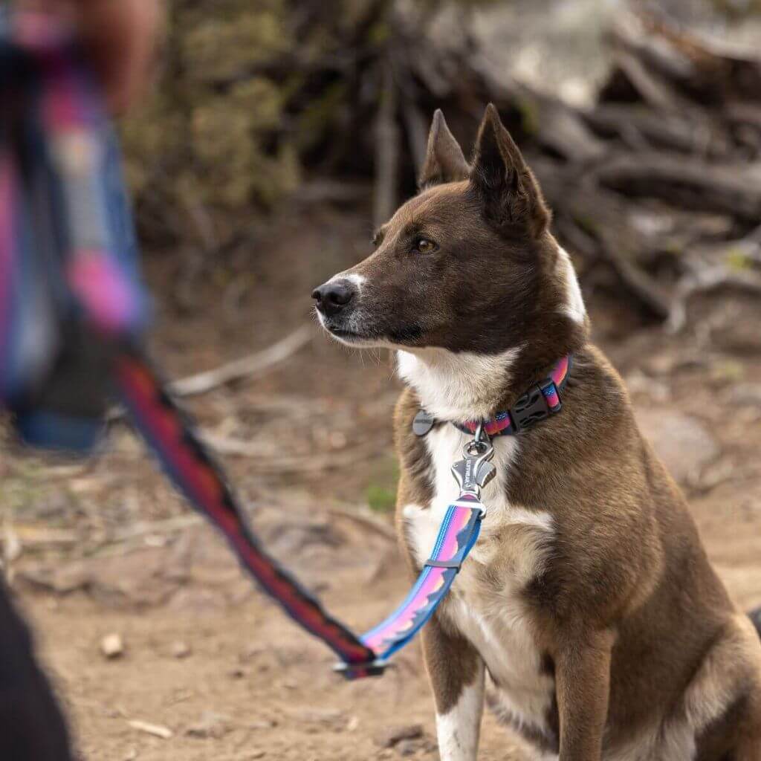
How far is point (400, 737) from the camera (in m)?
3.445
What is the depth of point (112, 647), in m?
4.172
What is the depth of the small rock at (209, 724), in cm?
357.0
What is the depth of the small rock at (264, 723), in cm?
361.5
